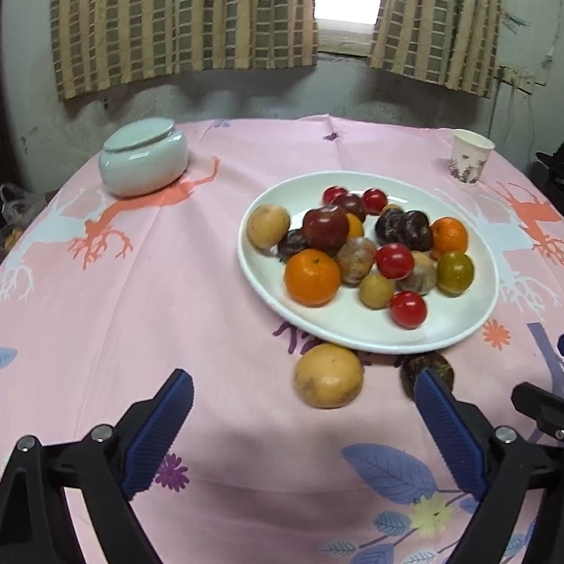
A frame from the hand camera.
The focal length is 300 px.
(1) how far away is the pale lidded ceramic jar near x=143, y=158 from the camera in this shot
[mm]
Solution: 330 mm
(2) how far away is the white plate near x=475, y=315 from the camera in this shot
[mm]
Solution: 225 mm
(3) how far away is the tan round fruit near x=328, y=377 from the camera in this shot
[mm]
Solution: 184 mm
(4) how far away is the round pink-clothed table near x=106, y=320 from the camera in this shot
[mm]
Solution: 227 mm
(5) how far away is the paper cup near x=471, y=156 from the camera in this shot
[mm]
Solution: 384 mm
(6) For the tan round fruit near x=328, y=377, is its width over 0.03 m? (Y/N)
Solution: Y
